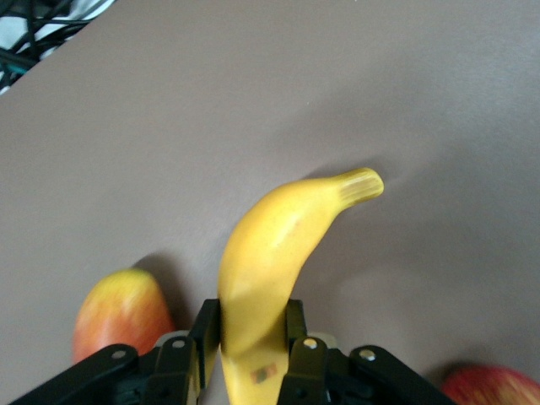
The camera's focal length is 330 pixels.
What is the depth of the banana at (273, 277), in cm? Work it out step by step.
Actual size ≈ 10.5 cm
Edge pixels: (224, 377), (324, 178)
Size in pixels = √((324 - 224)² + (377 - 178)²) = 223 px
Depth = focal length · actual size / size in pixels = 330 · 10.5 / 223 = 15.5 cm
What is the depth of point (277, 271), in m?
0.150
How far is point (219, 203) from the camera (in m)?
0.225
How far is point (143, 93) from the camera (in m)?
0.232
